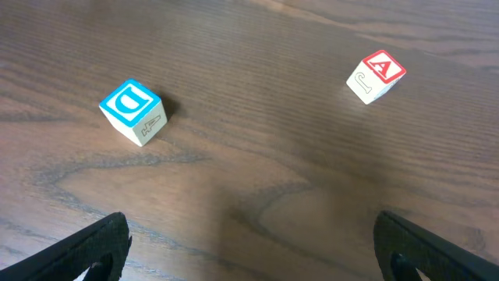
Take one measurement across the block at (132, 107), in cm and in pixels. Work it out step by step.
True size ≈ 4.0 cm
Endpoints: (115, 90), (157, 132)
Size in pixels = √((157 - 115)² + (132 - 90)²) = 59 px
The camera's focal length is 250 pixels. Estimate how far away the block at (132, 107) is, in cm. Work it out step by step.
Distance from the camera = focal length · true size / size in pixels = 250 · 4.0 / 59 = 16.9 cm
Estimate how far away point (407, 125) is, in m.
0.225
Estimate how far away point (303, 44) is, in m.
0.252
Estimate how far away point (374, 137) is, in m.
0.215
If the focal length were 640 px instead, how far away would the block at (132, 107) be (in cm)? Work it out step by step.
Distance from the camera = focal length · true size / size in pixels = 640 · 4.0 / 59 = 43.4 cm
